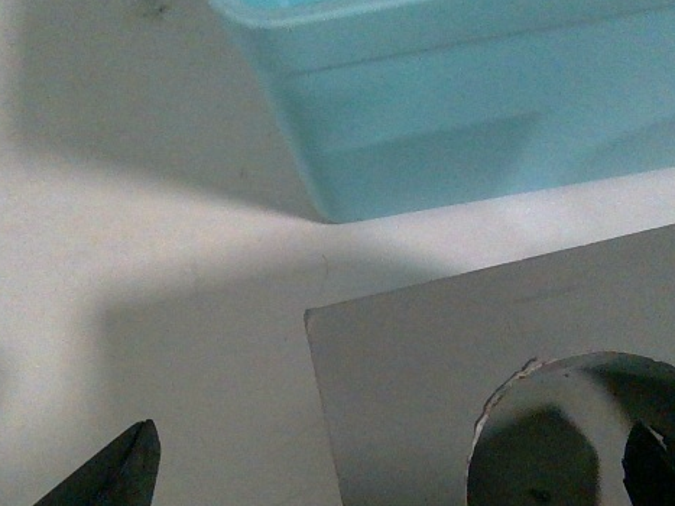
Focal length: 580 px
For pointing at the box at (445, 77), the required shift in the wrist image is up.
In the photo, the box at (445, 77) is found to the right of the gripper.
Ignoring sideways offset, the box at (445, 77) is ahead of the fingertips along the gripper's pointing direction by 5 cm.
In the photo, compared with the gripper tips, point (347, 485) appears lower.
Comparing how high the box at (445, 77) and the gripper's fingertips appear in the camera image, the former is higher.
